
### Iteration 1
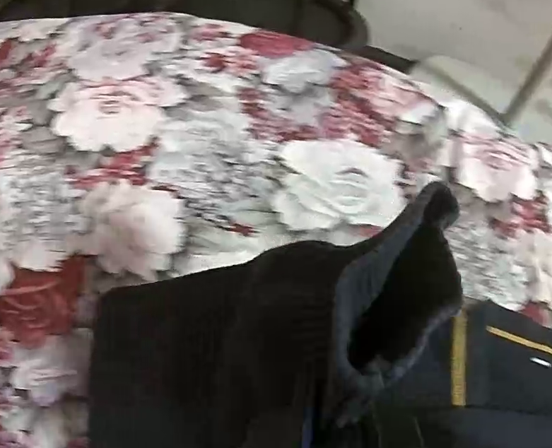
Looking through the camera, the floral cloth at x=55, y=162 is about 12.0 inches away.
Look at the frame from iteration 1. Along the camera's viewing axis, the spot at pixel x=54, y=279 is 10.4 inches out.
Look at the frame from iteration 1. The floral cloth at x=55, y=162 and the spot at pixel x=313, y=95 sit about 8.7 inches from each other.

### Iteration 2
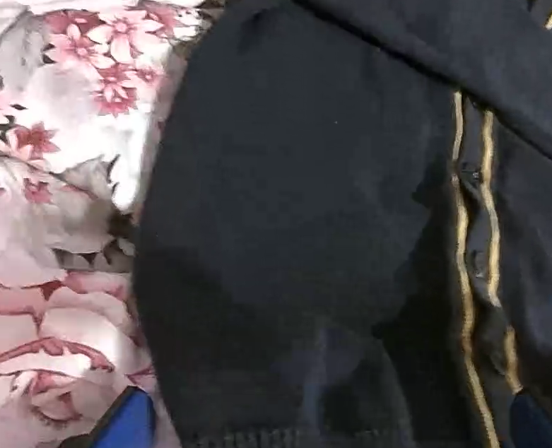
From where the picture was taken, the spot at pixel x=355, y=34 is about 8.8 inches away.
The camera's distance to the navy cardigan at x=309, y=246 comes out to 7.1 inches.
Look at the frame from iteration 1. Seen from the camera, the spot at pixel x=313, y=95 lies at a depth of 14.6 inches.
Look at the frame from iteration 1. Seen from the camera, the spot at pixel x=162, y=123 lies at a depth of 13.3 inches.
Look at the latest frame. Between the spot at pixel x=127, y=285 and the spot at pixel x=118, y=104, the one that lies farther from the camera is the spot at pixel x=118, y=104.
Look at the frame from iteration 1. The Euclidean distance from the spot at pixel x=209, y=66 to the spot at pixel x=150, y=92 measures 2.3 inches.
